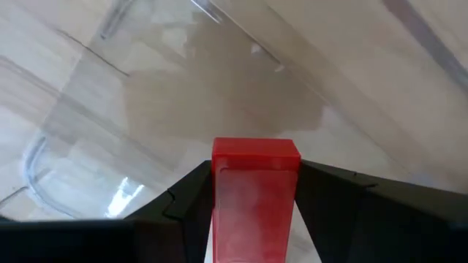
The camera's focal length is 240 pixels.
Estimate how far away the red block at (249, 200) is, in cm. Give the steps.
Physical size ≈ 3.2 cm
Edges: (216, 200), (293, 200)
Size in the image = 293 − 216 = 77 px
Distance = focal length × physical size / size in the image = 240 × 3.2 / 77 = 10.0 cm
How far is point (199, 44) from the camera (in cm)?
11.3
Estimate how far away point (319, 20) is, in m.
0.112
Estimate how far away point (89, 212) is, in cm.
14.5
